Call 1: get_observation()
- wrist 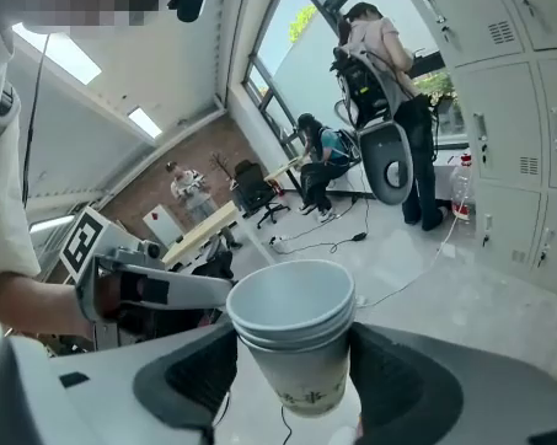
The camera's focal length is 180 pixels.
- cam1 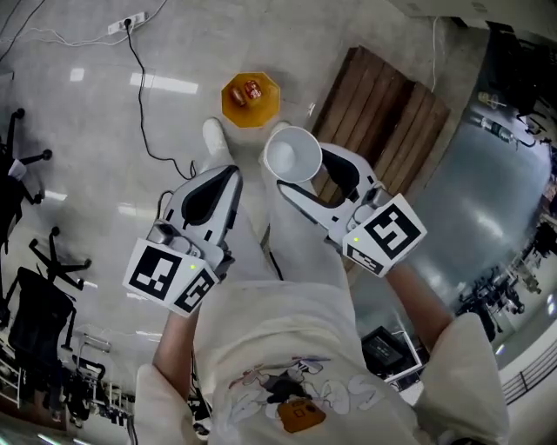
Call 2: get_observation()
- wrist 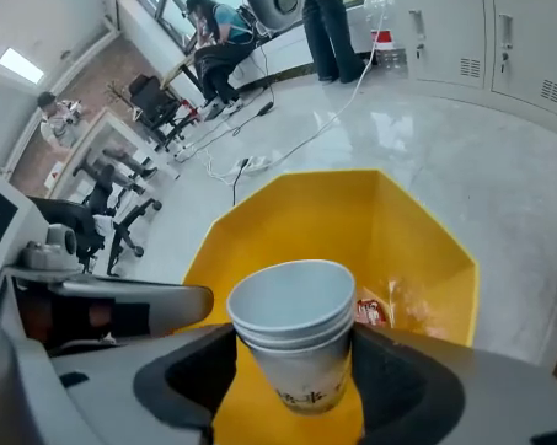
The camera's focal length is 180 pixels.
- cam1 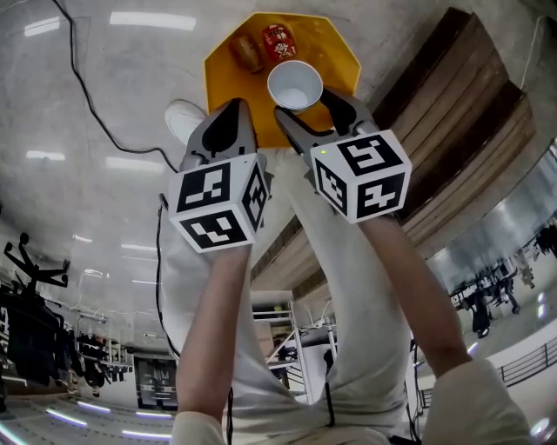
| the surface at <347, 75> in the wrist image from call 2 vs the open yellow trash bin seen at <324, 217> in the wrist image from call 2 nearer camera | the open yellow trash bin seen at <324, 217> in the wrist image from call 2 |
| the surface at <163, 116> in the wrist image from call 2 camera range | 2.3 m |
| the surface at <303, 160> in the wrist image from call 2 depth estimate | 0.7 m |
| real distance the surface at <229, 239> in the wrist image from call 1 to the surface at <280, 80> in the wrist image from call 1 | 2.8 m |
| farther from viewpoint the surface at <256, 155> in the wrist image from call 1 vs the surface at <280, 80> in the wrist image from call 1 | the surface at <256, 155> in the wrist image from call 1 |
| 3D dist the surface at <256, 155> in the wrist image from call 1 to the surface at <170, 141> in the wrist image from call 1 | 2.1 m |
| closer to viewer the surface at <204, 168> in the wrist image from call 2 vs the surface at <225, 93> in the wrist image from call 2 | the surface at <204, 168> in the wrist image from call 2 |
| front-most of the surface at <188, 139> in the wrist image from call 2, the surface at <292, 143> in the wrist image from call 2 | the surface at <292, 143> in the wrist image from call 2 |
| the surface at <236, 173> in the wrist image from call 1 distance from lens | 3.5 m |
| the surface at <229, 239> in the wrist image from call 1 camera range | 3.3 m |
